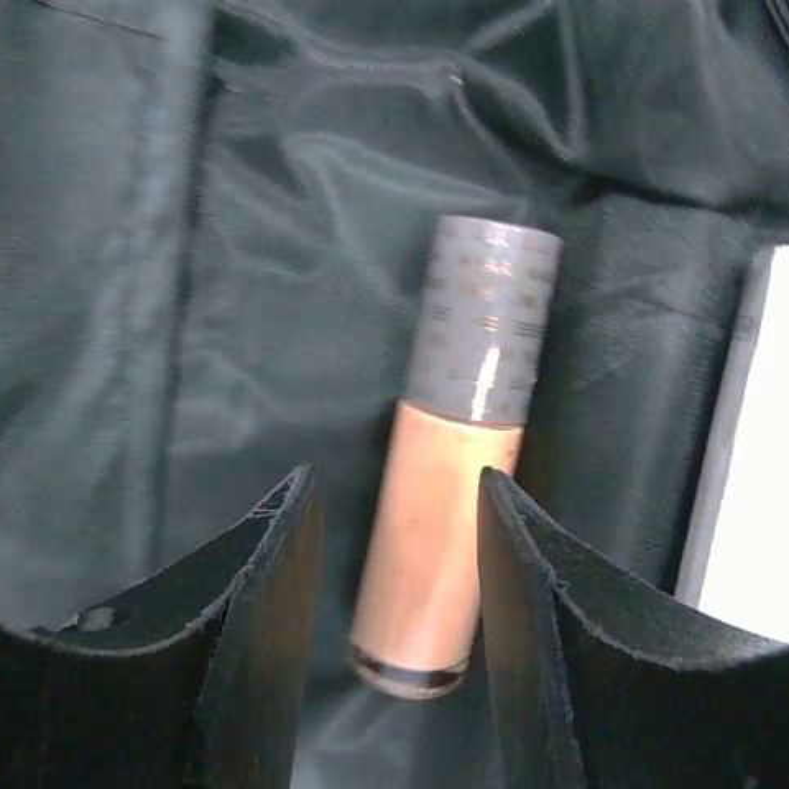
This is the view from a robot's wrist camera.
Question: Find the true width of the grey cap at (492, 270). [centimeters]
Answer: 2.9 cm.

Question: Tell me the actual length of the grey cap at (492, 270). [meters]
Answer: 0.045 m.

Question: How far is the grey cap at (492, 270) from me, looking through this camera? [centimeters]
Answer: 16.1 cm.

